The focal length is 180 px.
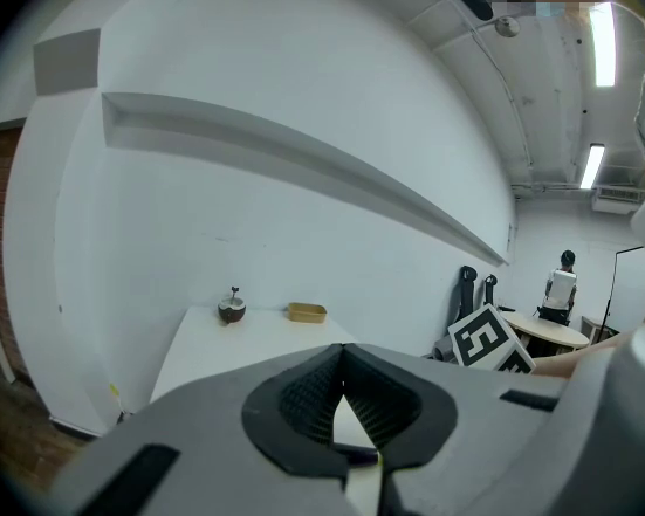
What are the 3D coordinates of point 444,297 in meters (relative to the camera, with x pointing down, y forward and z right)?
(0.418, 1.552, 1.247)

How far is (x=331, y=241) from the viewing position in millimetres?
895

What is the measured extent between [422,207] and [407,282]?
569 millimetres

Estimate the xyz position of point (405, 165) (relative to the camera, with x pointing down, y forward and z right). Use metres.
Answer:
(-0.527, 0.862, 0.461)

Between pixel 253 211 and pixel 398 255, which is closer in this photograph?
pixel 253 211

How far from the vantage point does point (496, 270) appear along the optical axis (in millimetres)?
2532

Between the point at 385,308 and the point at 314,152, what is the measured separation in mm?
1054

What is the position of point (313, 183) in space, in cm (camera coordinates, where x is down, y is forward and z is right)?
(-35.8, 80.6, -4.8)

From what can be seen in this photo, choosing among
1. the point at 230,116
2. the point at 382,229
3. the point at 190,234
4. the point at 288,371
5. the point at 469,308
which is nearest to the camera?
the point at 288,371

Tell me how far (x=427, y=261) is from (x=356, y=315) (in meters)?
0.786

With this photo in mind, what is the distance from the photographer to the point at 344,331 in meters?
0.721

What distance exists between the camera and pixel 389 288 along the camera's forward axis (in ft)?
3.743

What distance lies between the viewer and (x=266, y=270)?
2.543 feet

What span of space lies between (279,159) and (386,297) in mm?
1046

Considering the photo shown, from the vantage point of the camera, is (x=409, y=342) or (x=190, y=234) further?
(x=409, y=342)

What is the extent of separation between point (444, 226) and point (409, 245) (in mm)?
541

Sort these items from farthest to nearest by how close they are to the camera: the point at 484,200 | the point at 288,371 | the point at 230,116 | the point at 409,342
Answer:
the point at 484,200, the point at 409,342, the point at 230,116, the point at 288,371

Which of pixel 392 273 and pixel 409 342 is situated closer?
pixel 392 273

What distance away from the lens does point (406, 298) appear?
4.107ft

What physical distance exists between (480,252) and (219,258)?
2921 mm

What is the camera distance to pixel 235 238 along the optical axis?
702 mm

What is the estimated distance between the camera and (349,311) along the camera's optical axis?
101.6cm

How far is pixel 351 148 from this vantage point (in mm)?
700
